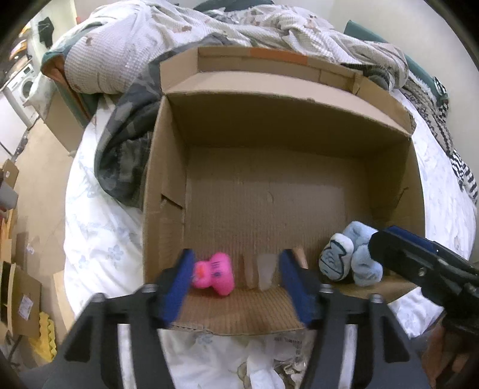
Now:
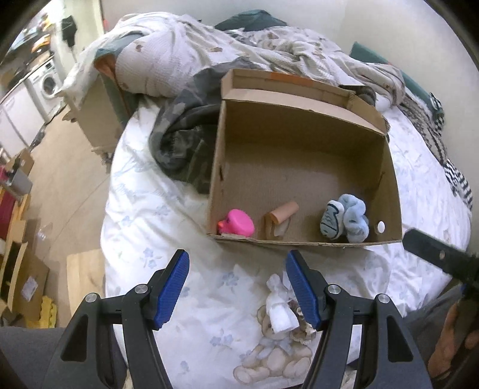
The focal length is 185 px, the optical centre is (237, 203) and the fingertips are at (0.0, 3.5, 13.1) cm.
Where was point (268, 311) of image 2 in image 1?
[249, 375]
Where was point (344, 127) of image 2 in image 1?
[355, 122]
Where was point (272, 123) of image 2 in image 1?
[249, 121]
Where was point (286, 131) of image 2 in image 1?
[271, 131]
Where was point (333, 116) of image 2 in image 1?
[340, 108]
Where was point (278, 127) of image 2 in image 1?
[259, 126]
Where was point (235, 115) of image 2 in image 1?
[187, 113]
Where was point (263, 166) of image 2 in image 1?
[241, 182]
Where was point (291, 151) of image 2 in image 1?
[280, 156]
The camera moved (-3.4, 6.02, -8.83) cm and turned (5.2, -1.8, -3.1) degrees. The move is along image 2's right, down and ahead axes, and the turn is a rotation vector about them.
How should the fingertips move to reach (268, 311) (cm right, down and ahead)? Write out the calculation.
Same point in image 1: (249, 375)
Lens distortion: too large to triangulate
Estimated depth: about 20.7 cm
Right of the camera: about 4.0 cm
Down from the camera: about 14.0 cm
From the fingertips = (right, down, depth) - fingertips = (4.0, 14.0, 20.7) - (0.0, 3.5, 13.1) = (4.0, 10.5, 7.6) cm
Between the fingers? no
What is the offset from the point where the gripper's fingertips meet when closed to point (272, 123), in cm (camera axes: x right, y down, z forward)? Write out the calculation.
Same point in image 1: (249, 121)
Lens distortion: too large to triangulate
Estimated depth: about 26.5 cm
Right of the camera: about 5.5 cm
Down from the camera: about -12.5 cm
From the fingertips = (right, down, depth) - fingertips = (5.5, -12.5, 26.5) - (0.0, 3.5, 13.1) = (5.5, -16.0, 13.4) cm
Between the fingers? no
